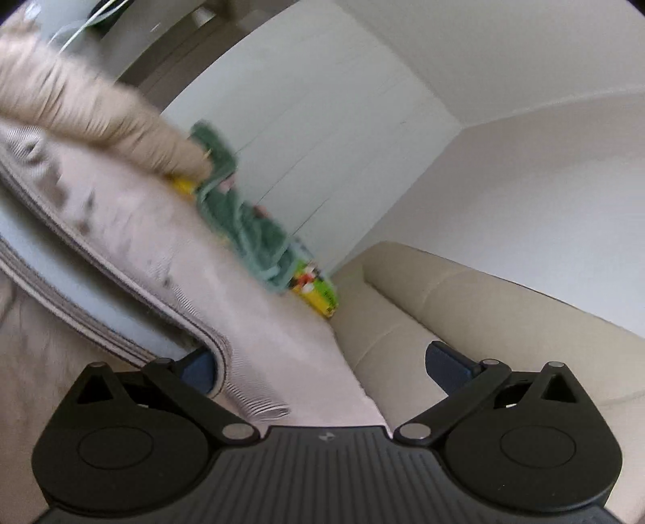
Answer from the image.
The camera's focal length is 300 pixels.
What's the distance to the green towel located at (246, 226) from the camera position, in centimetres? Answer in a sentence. The z-distance from the camera to the green towel located at (246, 226) is 115.7 centimetres.
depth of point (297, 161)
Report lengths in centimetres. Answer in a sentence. From the lens, point (297, 161) is about 218.5 centimetres away.
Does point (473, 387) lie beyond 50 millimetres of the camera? yep
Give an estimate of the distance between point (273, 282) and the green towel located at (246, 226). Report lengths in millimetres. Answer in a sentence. A string stretched from point (273, 282) to the green towel located at (246, 226) would measure 251 millimetres.
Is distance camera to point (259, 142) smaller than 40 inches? nope
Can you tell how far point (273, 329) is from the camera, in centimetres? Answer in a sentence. The camera is separated from point (273, 329) by 74.2 centimetres.
